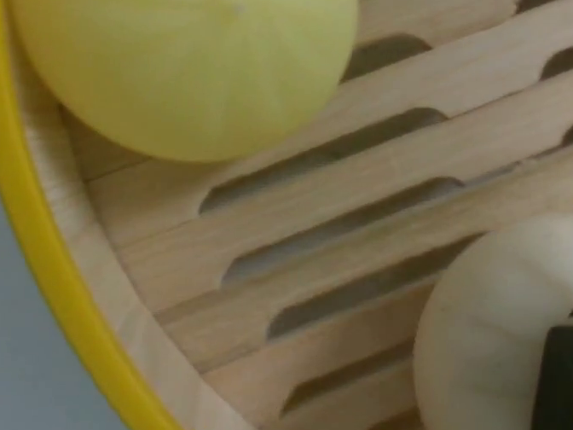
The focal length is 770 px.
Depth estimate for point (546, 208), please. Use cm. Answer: Maybe 15.5 centimeters.
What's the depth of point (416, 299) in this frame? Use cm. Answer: Close to 15.5 centimeters.
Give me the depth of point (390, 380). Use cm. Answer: 15.7 centimeters.
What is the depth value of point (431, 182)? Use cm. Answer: About 15.4 centimeters from the camera.
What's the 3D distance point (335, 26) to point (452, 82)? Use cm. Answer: I'd say 3.4 centimeters.
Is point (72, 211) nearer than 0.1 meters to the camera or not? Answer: Nope.
